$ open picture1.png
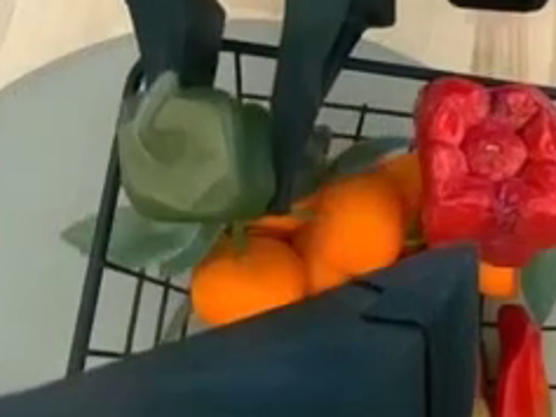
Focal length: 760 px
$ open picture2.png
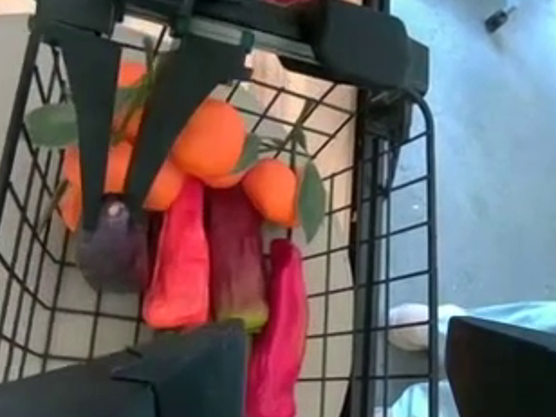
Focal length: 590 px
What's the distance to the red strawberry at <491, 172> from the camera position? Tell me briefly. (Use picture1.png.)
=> Approximately 0.263 m.
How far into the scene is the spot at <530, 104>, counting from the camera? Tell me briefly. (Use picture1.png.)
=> 0.268 m from the camera.
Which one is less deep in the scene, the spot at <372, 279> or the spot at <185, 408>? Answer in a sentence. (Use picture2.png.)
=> Pretty sure it's the spot at <185, 408>.
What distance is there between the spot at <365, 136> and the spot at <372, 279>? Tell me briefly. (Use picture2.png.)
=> About 0.123 m, straight-line.
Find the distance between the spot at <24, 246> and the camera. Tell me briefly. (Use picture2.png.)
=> 0.360 m.
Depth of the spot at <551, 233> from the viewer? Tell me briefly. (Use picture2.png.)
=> Looks like 1.894 m.
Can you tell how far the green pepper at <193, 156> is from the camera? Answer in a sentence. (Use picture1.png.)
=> Its depth is about 0.239 m.
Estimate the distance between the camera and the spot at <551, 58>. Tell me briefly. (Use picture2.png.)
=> Estimated at 2.258 m.
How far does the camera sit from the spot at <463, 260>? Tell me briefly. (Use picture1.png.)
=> Depth: 0.091 m.
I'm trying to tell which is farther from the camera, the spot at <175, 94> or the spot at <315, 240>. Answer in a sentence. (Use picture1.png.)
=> The farther one is the spot at <315, 240>.
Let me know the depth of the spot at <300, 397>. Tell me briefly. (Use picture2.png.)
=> Estimated at 0.405 m.
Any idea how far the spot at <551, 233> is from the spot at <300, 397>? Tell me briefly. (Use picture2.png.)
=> Looks like 1.731 m.
